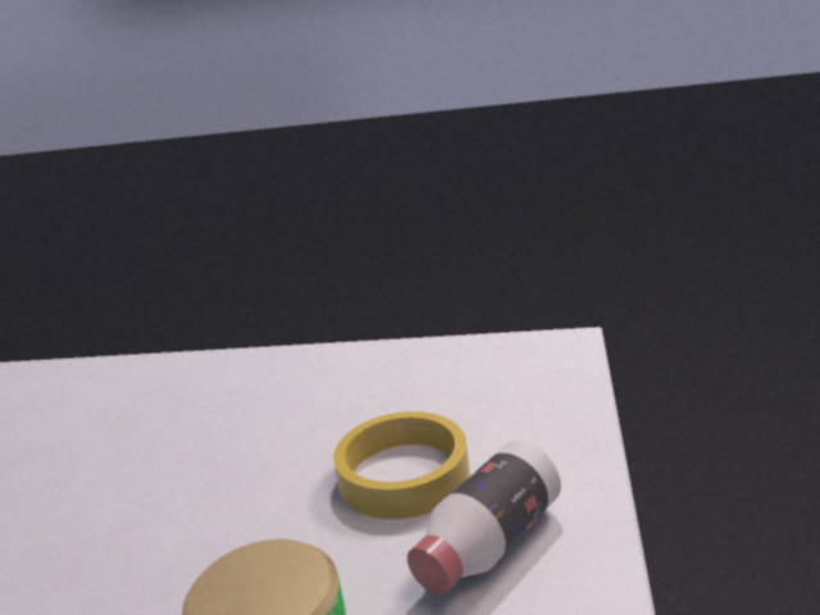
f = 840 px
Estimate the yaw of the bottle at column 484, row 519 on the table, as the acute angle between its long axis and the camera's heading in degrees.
43°

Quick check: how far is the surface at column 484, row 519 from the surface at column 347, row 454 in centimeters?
14.4 cm

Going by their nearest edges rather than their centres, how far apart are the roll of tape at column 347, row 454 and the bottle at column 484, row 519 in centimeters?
2.2 cm

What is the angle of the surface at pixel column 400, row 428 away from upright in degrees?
0°

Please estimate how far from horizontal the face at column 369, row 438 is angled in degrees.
90°

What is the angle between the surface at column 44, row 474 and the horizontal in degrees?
0°

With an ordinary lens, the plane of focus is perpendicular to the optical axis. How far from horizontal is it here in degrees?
66°

